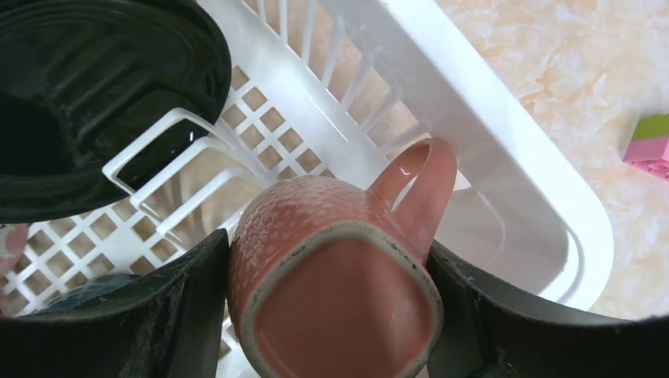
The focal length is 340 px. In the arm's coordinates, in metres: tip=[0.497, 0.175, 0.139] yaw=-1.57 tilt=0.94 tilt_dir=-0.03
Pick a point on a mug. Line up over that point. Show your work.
Mug: at (335, 301)
Where the gripper would land: (325, 238)
Error right in the image ≈ 0.001 m
Error up in the image ≈ -0.012 m
Image right, in the arm's axes = (cos(yaw), sin(yaw)) = (cos(-1.57), sin(-1.57)) = (0.001, -1.000)
Image up, in the arm's axes = (-sin(yaw), cos(yaw)) = (1.000, 0.001)
Move = error right · image right + error up · image up = 0.001 · (0.001, -1.000) + (-0.012) · (1.000, 0.001) = (-0.012, -0.001) m
Target = tip + move = (0.497, 0.175) + (-0.012, -0.001) = (0.485, 0.174) m
Length of the move = √((-0.012)² + (-0.001)²) = 0.012 m
Lined up before moving (within 0.02 m)? 0.012 < 0.02, so yes
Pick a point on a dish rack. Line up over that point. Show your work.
Dish rack: at (363, 76)
Where the gripper would land: (325, 238)
Error right in the image ≈ 0.018 m
Error up in the image ≈ 0.080 m
Image right, in the arm's axes = (cos(yaw), sin(yaw)) = (cos(-1.57), sin(-1.57)) = (0.001, -1.000)
Image up, in the arm's axes = (-sin(yaw), cos(yaw)) = (1.000, 0.001)
Move = error right · image right + error up · image up = 0.018 · (0.001, -1.000) + 0.080 · (1.000, 0.001) = (0.080, -0.018) m
Target = tip + move = (0.497, 0.175) + (0.080, -0.018) = (0.577, 0.157) m
Length of the move = √(0.080² + (-0.018)²) = 0.082 m
Lined up before moving (within 0.02 m)? 0.082 ≥ 0.02, so no
